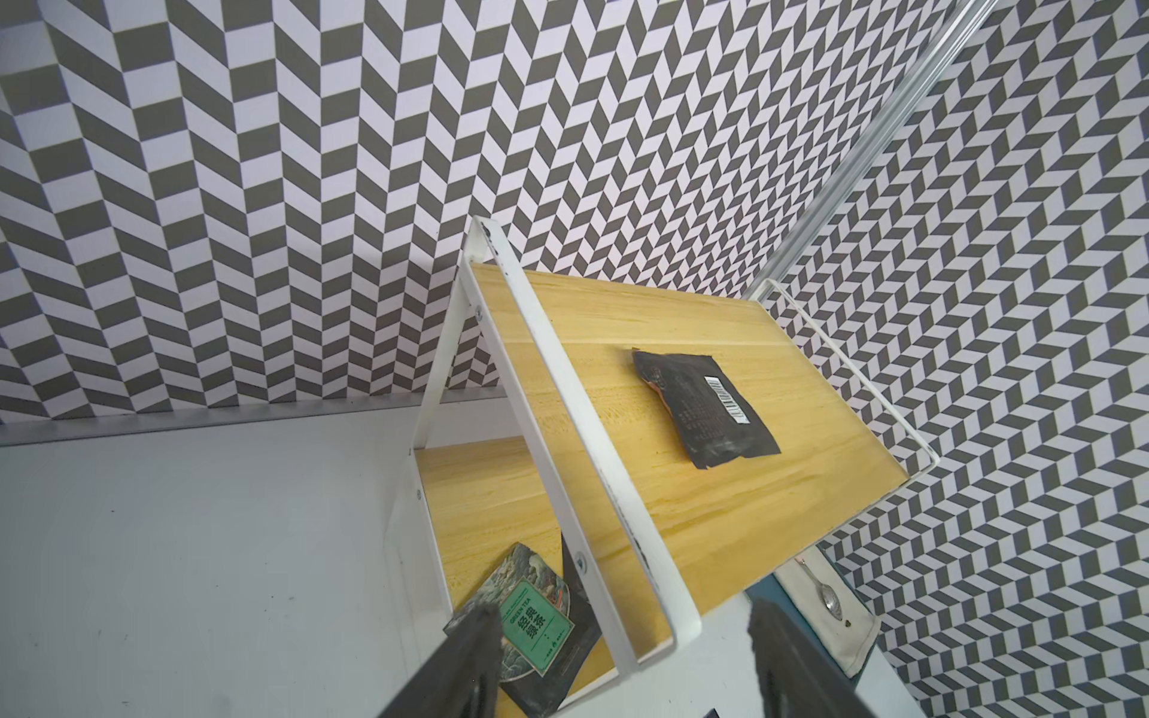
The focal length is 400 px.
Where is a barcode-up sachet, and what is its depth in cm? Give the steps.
Position in the image: (712, 380)
Edges: (709, 376), (744, 423)
Size in pixels = sqrt((744 - 709)^2 + (423 - 376)^2) = 59 px
Actual size ≈ 3.5 cm
Depth = focal length * actual size / size in pixels = 400 * 3.5 / 59 = 23.7 cm
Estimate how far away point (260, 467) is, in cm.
40.4
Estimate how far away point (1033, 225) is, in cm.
52.4
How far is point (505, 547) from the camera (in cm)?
29.9
